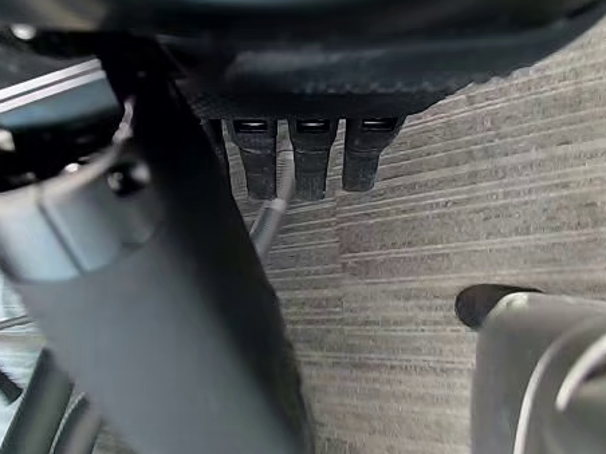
From the camera, how far is the surface at (x=376, y=437)? Use inches. Leave out the unit. -> 25.2
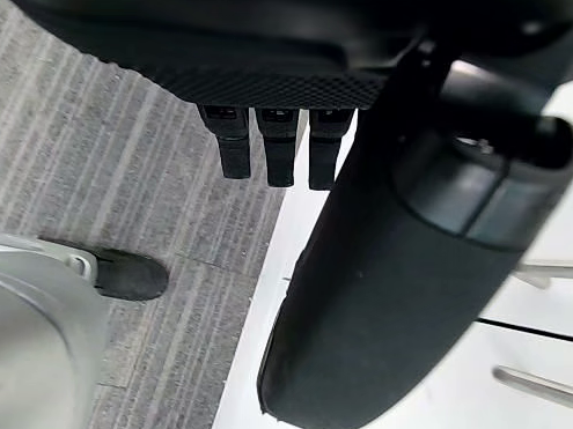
From the camera, how far is the surface at (x=417, y=322)? Use inches. Leave out the unit. -> 2.4
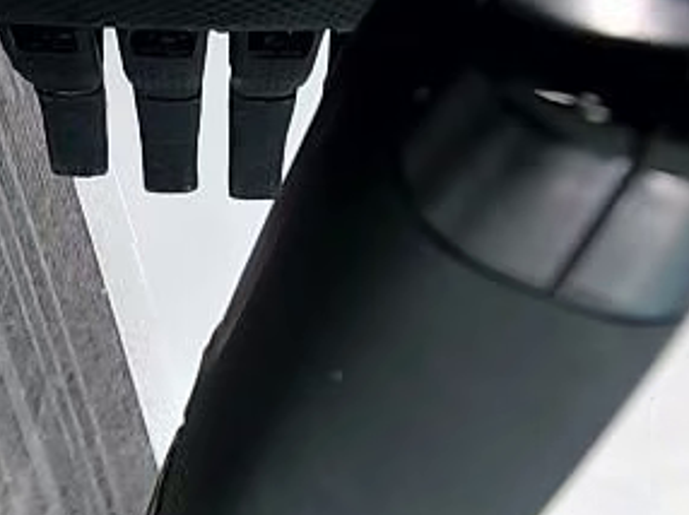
From the camera, how far is the surface at (x=22, y=270)? Use inches. Leave out the unit. -> 23.3
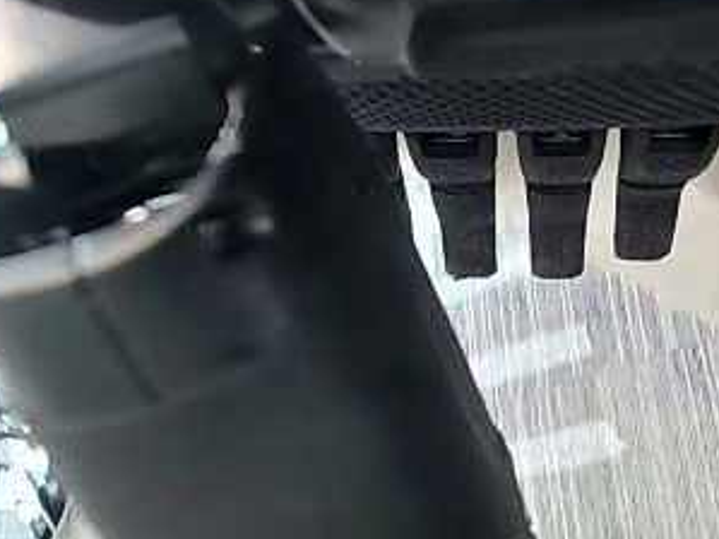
From the camera, how far is the surface at (x=470, y=205)? Use inches. Leave out the unit. -> 5.4
